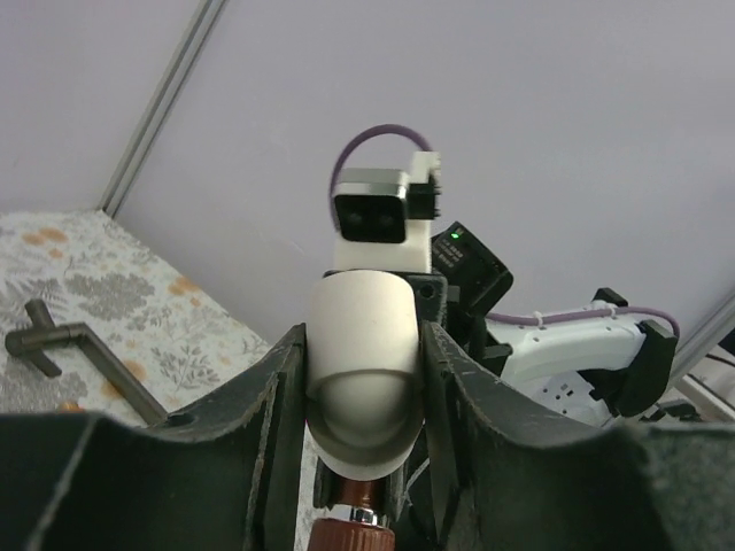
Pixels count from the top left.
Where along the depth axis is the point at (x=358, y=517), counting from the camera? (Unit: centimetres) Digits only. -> 17
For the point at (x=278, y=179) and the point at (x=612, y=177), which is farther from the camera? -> point at (x=278, y=179)
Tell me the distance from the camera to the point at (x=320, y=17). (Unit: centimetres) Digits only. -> 77
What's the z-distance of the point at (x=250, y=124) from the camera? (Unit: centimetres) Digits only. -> 83
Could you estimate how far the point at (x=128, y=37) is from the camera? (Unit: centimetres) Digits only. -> 70
